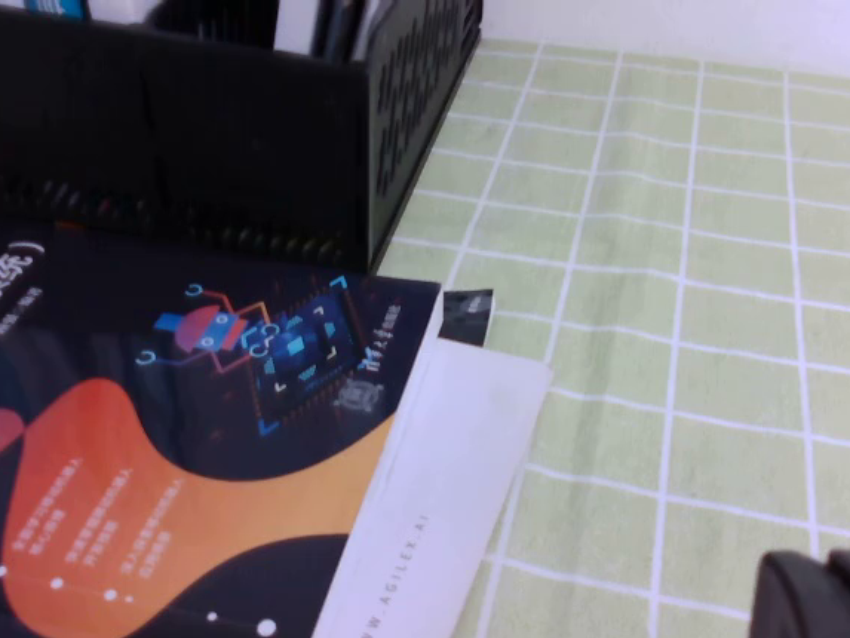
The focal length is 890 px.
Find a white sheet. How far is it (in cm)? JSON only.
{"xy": [438, 491], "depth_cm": 28.8}
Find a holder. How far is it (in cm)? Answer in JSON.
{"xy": [215, 134], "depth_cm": 33.5}
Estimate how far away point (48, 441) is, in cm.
27.8
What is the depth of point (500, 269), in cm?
38.9
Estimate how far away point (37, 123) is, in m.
0.35
